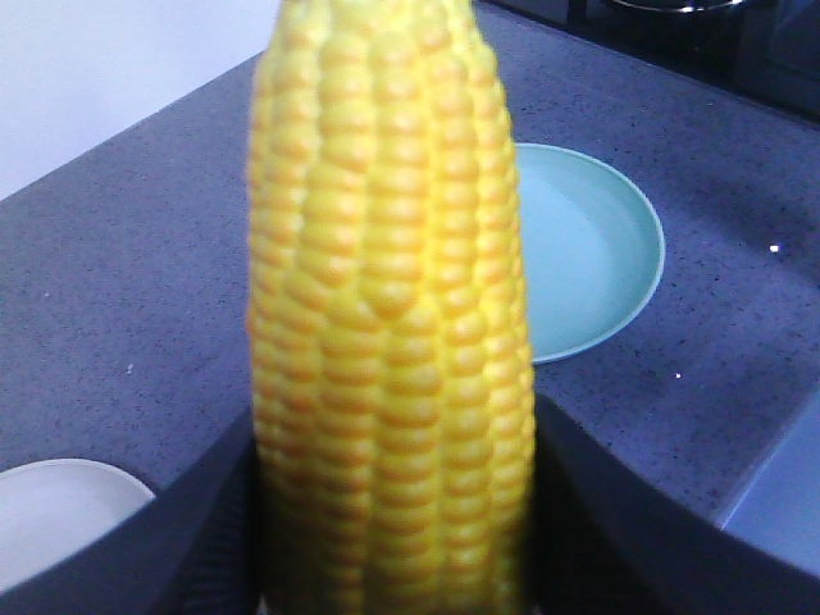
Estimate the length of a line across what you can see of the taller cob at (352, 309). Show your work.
Actual span ≈ 4.3 cm
Edge pixels: (248, 314), (525, 301)
Span in pixels = sqrt((525 - 248)^2 + (314 - 301)^2) = 277 px
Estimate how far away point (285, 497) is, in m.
0.09
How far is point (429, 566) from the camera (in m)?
0.09
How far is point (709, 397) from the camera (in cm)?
38.6
